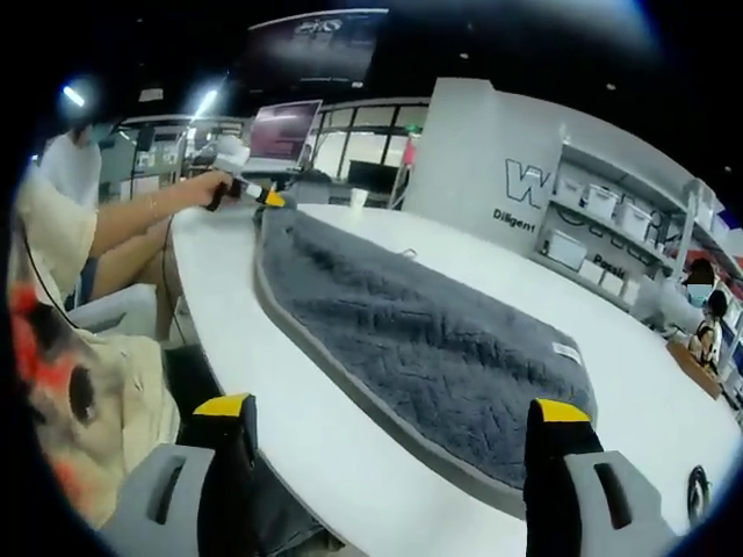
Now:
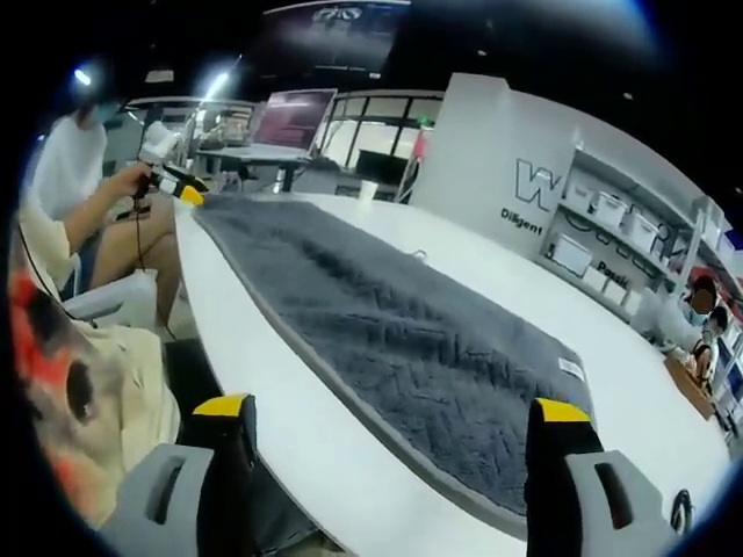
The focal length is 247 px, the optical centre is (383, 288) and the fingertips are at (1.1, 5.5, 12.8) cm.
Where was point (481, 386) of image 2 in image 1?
[470, 366]
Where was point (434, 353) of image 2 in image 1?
[421, 334]
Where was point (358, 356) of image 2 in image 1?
[347, 338]
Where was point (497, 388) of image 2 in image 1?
[487, 367]
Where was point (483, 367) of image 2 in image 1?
[472, 347]
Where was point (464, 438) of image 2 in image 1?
[451, 412]
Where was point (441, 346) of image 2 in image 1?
[428, 327]
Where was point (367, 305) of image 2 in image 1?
[357, 293]
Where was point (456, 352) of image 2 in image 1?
[443, 332]
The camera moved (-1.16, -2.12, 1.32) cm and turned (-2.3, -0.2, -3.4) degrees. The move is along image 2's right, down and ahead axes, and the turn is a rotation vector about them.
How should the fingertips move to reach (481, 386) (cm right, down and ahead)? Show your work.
Match in image 1: (470, 366)
Lens distortion: too large to triangulate
Depth ≈ 18.9 cm
Right of the camera ≈ 8.5 cm
Down from the camera ≈ 8.6 cm
Offset = (right, down, depth) − fingertips = (8.5, 8.6, 18.9) − (1.1, 5.5, 12.8) = (7.4, 3.1, 6.1) cm
If I closed now, would that point be between the fingertips? no
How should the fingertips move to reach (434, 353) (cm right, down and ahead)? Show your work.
Match in image 1: (421, 334)
Lens distortion: small
Corrected for the turn = (421, 334) rotated by (2.3, 0.2, 3.4) degrees = (419, 326)
Parallax in y = 326 − 353 = -27 px
Pixels from centre = 326 − 288 = 38 px
Depth = (focal length × move down − pixels from centre × move ahead) / parallax = (247 × (-2.12) − 38 × 1.32) / (-27) = (-523.64 − 50.16) / (-27) = -573.8 / (-27) = 21.3 cm
Right of the camera ≈ 4.6 cm
Down from the camera ≈ 5.9 cm
Offset = (right, down, depth) − fingertips = (4.6, 5.9, 21.3) − (1.1, 5.5, 12.8) = (3.5, 0.4, 8.5) cm
If I closed now, would that point be between the fingertips? no
